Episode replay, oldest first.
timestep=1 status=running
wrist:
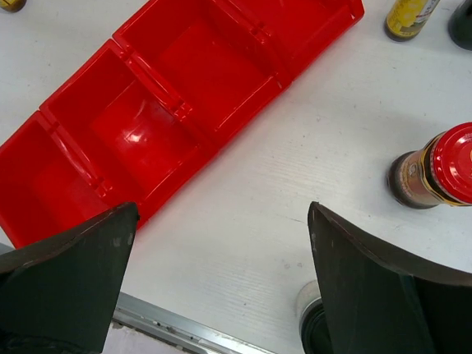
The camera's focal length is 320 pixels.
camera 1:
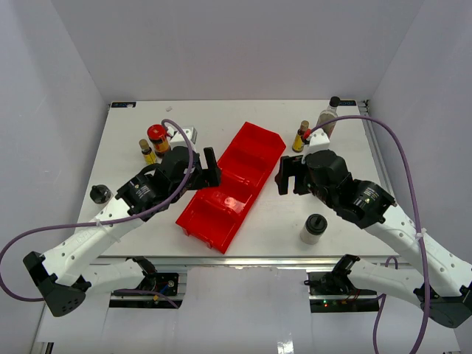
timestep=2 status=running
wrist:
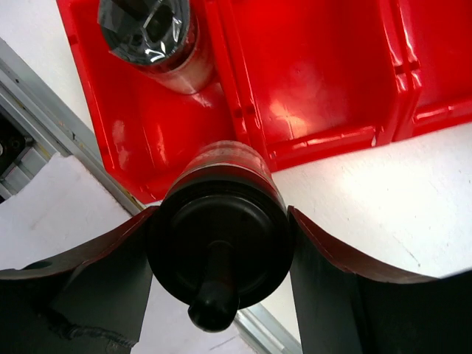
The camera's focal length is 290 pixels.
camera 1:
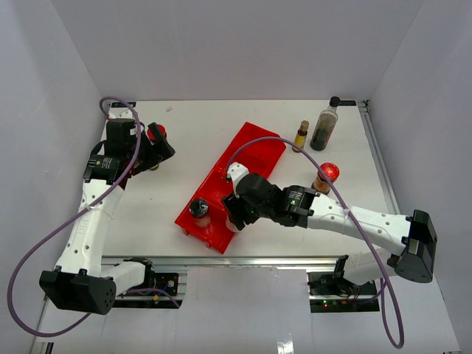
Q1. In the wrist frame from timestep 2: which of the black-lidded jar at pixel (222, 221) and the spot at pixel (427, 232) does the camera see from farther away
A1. The spot at pixel (427, 232)

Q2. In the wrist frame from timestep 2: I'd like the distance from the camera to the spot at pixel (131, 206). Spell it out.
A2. Thirteen inches

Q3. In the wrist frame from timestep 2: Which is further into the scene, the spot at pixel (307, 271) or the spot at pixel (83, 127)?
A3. The spot at pixel (83, 127)

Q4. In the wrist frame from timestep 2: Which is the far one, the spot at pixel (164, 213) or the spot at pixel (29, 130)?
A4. The spot at pixel (29, 130)

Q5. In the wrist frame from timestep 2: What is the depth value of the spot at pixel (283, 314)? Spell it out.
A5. Thirteen inches

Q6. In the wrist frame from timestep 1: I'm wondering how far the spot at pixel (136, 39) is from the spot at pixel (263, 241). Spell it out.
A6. Twelve inches

